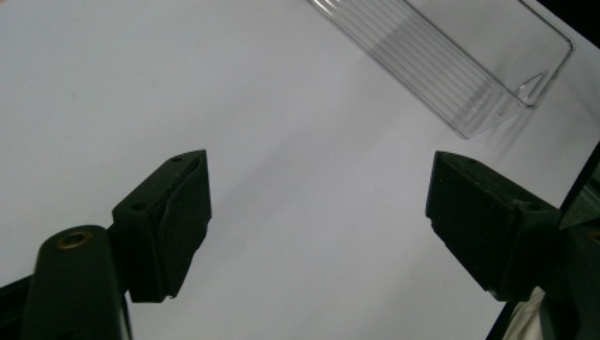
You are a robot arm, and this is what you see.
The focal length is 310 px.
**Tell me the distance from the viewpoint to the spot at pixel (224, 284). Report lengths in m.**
0.230 metres.

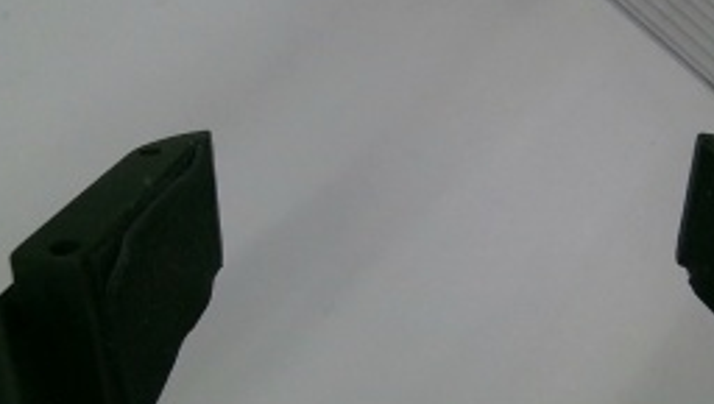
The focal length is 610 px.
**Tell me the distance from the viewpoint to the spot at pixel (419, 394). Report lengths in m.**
0.243 metres.

